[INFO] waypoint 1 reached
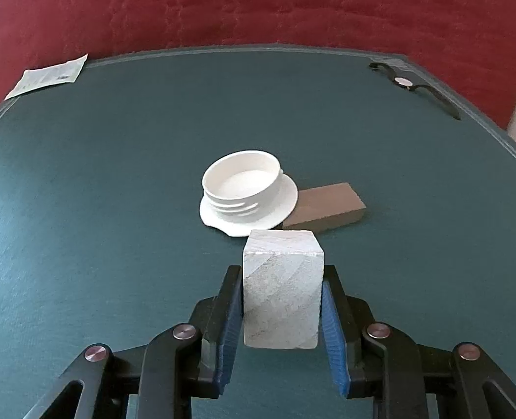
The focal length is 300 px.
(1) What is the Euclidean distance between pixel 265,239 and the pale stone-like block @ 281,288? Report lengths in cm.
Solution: approx. 2.3cm
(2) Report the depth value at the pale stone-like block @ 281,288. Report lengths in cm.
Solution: approx. 10.9cm
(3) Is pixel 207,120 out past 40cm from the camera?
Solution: nope
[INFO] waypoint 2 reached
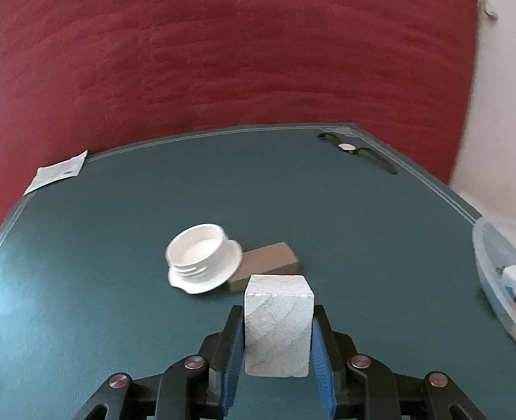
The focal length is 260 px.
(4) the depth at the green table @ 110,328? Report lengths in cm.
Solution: approx. 16.5cm
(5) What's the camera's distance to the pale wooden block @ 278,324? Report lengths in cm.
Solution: approx. 10.2cm
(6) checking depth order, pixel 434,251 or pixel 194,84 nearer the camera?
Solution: pixel 434,251
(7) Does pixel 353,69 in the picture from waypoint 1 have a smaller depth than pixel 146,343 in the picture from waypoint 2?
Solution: nope
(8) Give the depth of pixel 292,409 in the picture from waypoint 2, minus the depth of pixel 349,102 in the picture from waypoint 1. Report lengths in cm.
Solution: -21.5cm
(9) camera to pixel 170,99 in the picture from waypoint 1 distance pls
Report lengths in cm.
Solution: approx. 32.2cm
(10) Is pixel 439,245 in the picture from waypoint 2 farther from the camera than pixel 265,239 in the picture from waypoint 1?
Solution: yep
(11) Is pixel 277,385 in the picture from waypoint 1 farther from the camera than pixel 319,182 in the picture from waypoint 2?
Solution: nope
